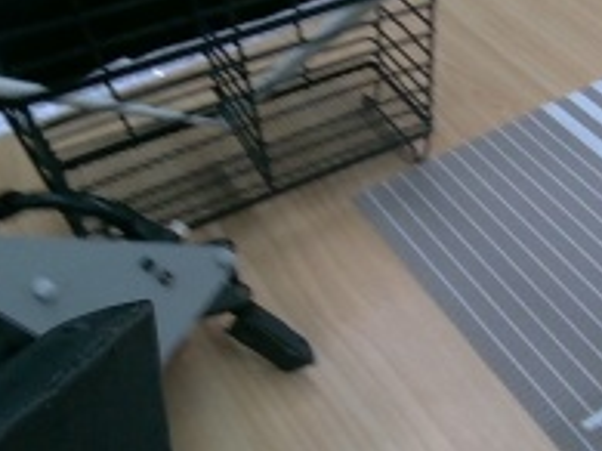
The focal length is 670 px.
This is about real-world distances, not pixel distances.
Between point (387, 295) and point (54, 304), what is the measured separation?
18.4 centimetres

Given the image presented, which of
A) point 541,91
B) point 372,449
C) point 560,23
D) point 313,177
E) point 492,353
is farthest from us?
point 560,23

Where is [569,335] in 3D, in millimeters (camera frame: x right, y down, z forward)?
(136, 55, 321)

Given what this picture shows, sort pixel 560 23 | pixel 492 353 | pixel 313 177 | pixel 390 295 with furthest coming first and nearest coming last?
pixel 560 23 > pixel 313 177 > pixel 390 295 > pixel 492 353

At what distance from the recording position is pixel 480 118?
1.452ft

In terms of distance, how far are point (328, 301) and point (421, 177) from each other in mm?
105

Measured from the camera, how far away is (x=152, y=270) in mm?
233

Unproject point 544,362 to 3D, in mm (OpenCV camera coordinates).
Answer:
(120, 68, 314)

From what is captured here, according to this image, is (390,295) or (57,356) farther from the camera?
(390,295)

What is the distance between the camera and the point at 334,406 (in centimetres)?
31.9

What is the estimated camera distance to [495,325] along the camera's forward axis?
1.091ft

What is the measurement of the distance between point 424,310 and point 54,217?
0.23 metres

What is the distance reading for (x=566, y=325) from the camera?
325mm

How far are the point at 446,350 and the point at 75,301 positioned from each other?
0.595 feet

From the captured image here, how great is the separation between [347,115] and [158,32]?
0.95 m

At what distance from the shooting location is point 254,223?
0.41m

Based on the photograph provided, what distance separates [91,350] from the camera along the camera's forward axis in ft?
0.24

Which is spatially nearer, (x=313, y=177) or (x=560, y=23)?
(x=313, y=177)

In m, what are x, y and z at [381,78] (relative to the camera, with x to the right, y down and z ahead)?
(0.055, -0.098, 0.457)

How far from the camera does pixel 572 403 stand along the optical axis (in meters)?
0.30

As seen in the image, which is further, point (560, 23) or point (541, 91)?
point (560, 23)

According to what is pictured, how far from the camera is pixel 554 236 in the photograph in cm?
36.5

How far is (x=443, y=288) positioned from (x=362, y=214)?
0.07 m
